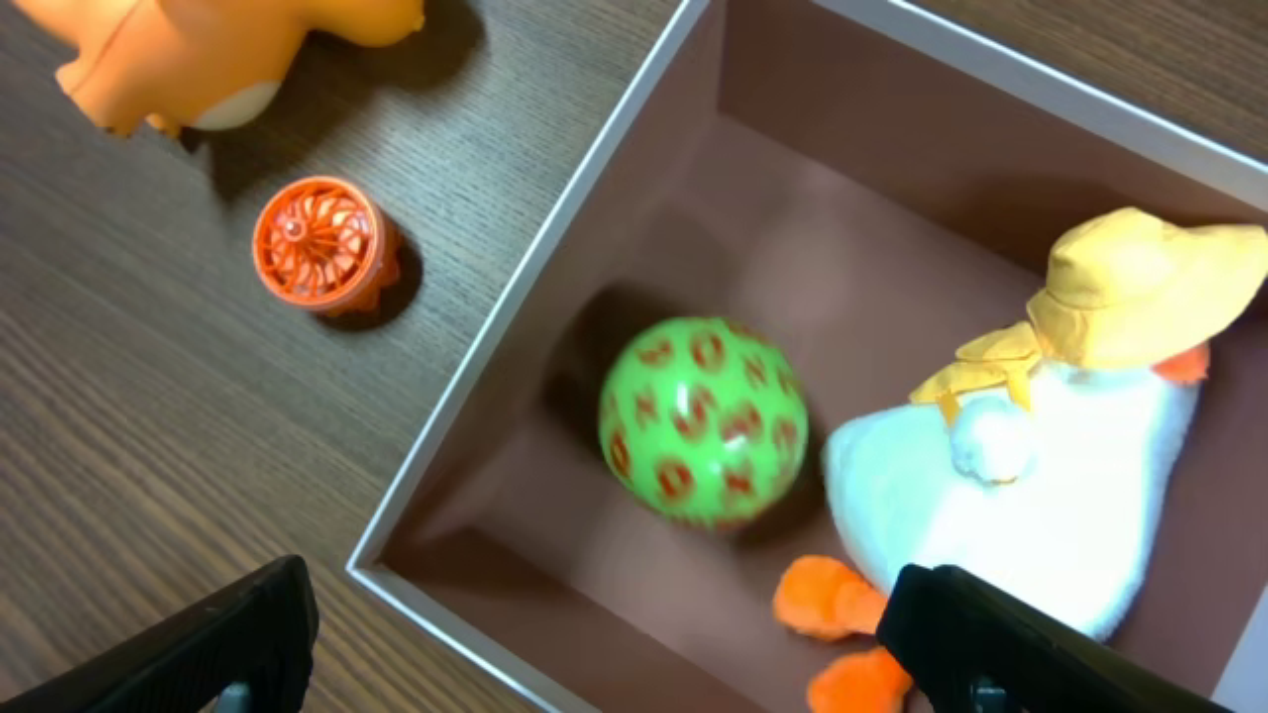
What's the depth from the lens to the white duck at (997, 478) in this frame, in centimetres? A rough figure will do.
16 centimetres
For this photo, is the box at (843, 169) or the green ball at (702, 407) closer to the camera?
The green ball
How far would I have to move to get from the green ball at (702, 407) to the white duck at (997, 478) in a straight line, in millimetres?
76 millimetres
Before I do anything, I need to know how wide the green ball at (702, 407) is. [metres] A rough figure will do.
0.06 metres
